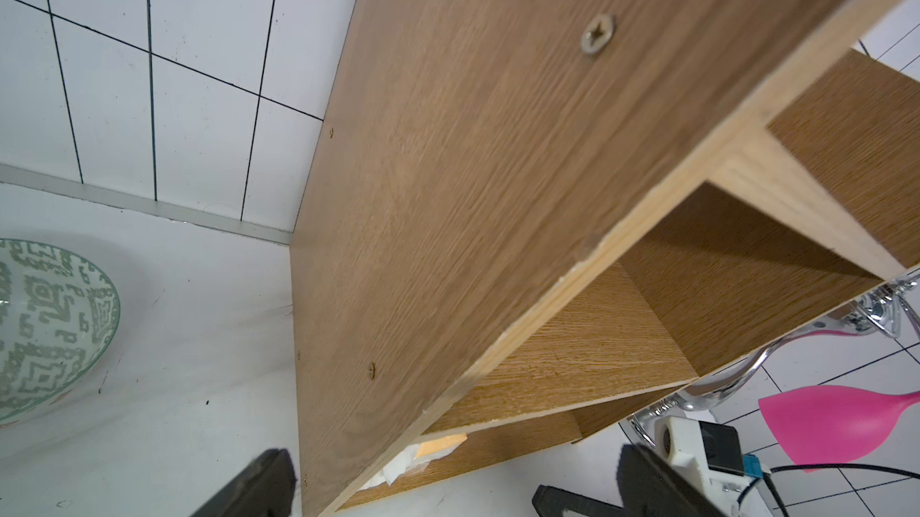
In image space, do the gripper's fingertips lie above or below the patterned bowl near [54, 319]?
Below.
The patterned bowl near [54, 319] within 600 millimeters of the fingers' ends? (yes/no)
Yes.
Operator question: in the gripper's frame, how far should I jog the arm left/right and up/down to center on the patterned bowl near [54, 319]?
Left 270 millimeters, down 51 millimeters.
